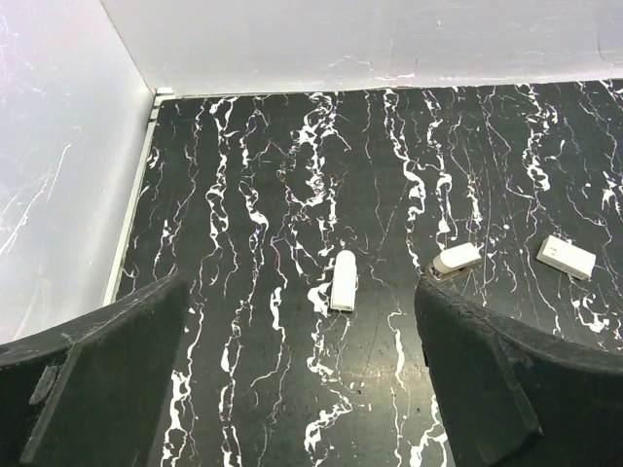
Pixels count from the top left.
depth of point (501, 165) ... 53.4 centimetres
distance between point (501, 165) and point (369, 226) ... 21.3 centimetres
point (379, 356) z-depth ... 43.0 centimetres
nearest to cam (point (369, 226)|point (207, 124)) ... point (369, 226)
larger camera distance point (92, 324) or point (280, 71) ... point (280, 71)
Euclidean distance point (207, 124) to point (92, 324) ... 56.1 centimetres
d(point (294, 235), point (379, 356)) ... 18.3 centimetres
